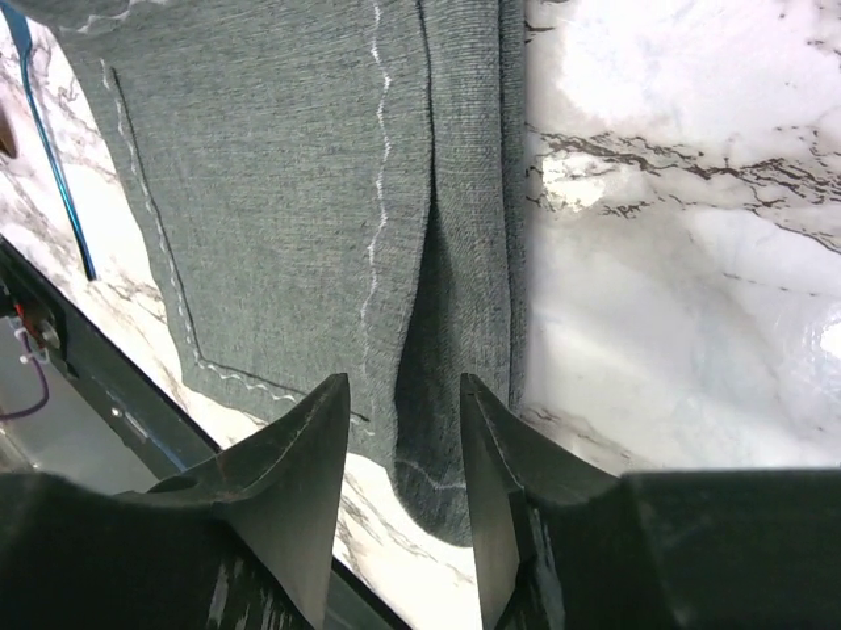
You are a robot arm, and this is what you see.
Q: In this picture, how far from the camera is the stitched grey cloth located at [317, 151]?
A: 20.1 centimetres
Q: In the left-right direction, how far is the stitched grey cloth located at [317, 151] from the fingers?
A: left 3.5 centimetres
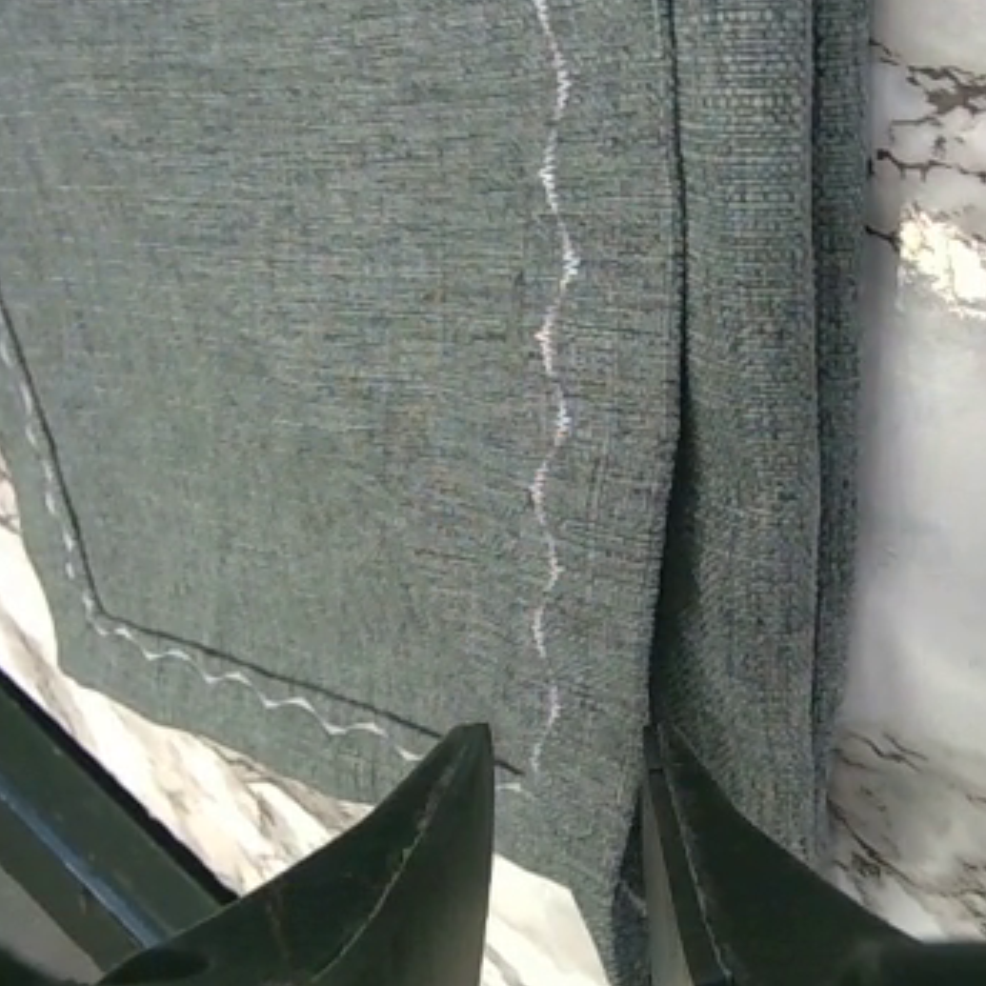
Q: In this picture, how far from the camera is the stitched grey cloth located at [390, 255]?
A: 18.9 centimetres
Q: In the left-right direction, how far is the stitched grey cloth located at [390, 255] from the fingers?
A: left 3.1 centimetres
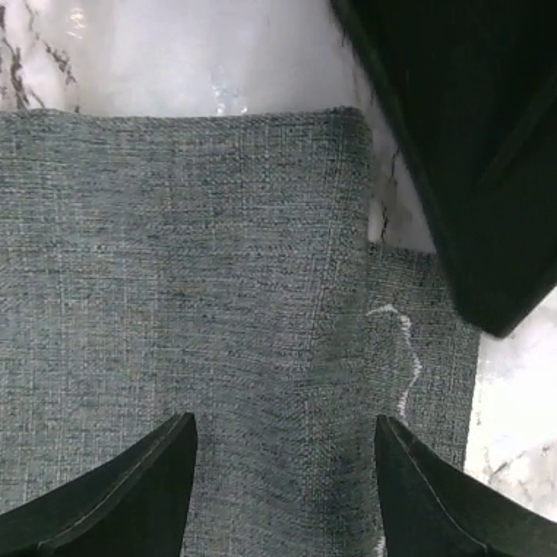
Q: In this picture, how far from the camera is the stitched grey cloth located at [60, 281]?
A: 16.3 centimetres
Q: In the left-right direction, how far is the stitched grey cloth located at [60, 281] from the fingers?
A: left 6.5 centimetres
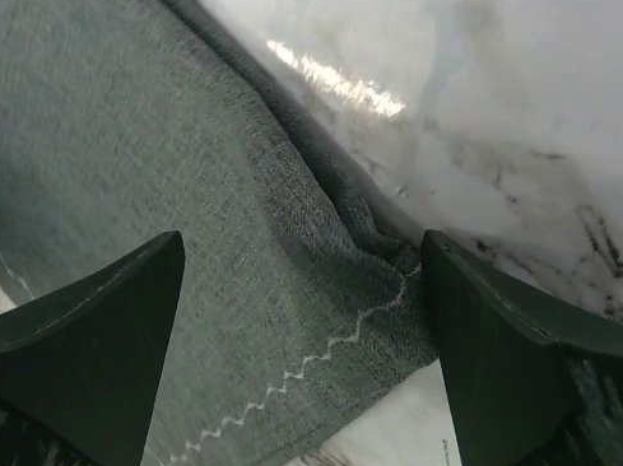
Q: In this picture, how far from the camera is the stitched grey cloth located at [129, 124]?
A: 21.0 centimetres
Q: In the left-right direction, how far is the stitched grey cloth located at [129, 124] from the fingers?
A: left 7.4 centimetres
